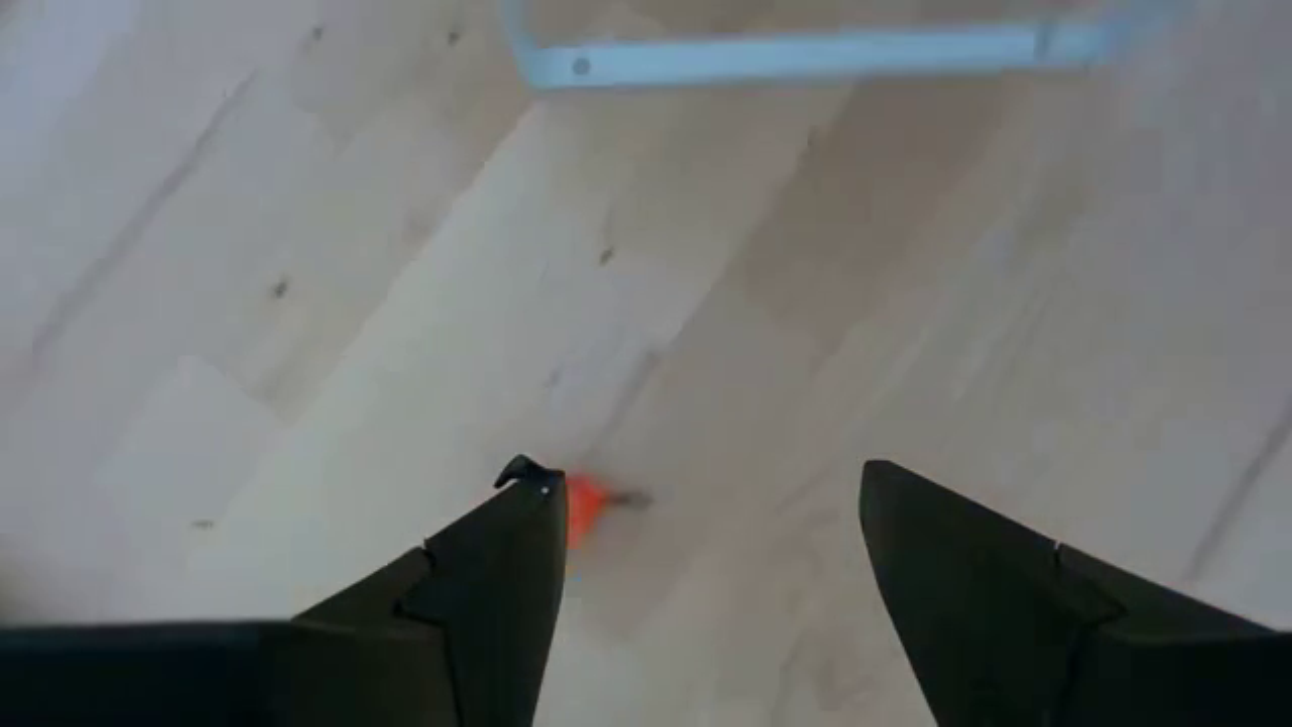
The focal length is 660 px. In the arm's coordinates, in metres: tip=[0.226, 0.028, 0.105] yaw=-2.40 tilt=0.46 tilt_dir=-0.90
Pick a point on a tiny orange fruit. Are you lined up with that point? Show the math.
Tiny orange fruit: pixel (586, 503)
Going straight down, the gripper lands at: (672, 463)
Offset right in the picture ~ -0.029 m
Offset up in the picture ~ -0.014 m
Picture right, in the arm's axes = (cos(yaw), sin(yaw)) = (cos(-2.40), sin(-2.40)) = (-0.737, -0.675)
Picture up, in the arm's axes = (-sin(yaw), cos(yaw)) = (0.675, -0.737)
Move = offset right * picture right + offset up * picture up = -0.029 * (-0.737, -0.675) + (-0.014) * (0.675, -0.737) = (0.012, 0.030) m
Goal = tip + move = (0.226, 0.028) + (0.012, 0.030) = (0.238, 0.058) m
Distance to move = sqrt(0.012**2 + 0.030**2) = 0.032 m
Lined up (within 0.02 m)? 0.032 >= 0.02, so no
